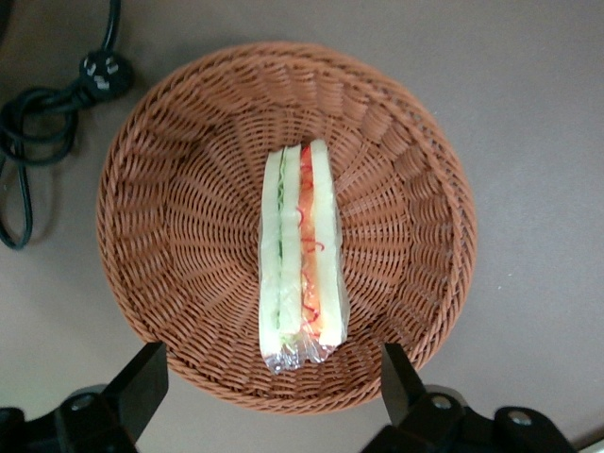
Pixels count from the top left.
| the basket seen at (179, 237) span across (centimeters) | 28.9 |
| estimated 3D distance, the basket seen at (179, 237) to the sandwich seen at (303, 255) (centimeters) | 14.2 |
